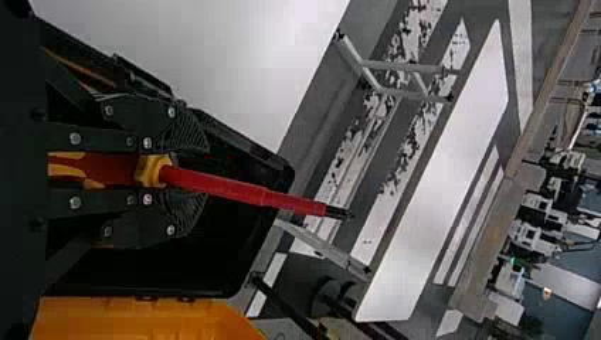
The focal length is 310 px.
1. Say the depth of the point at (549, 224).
746.7 centimeters.
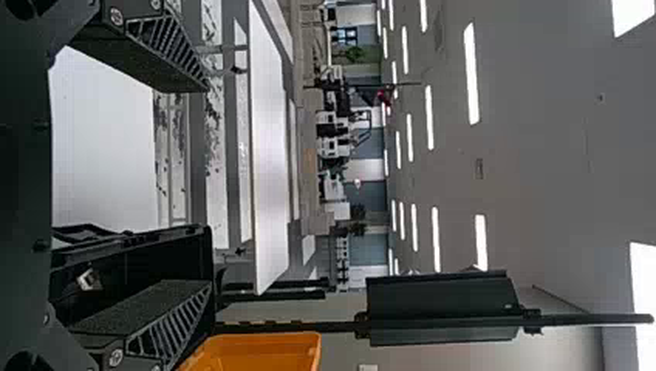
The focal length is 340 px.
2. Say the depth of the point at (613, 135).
200.0 centimeters.
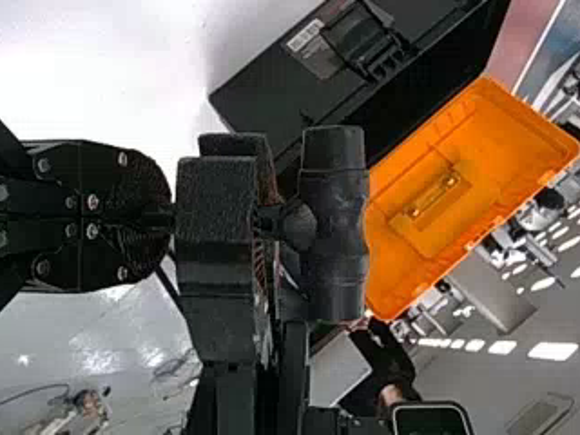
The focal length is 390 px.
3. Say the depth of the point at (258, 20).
43.2 centimeters.
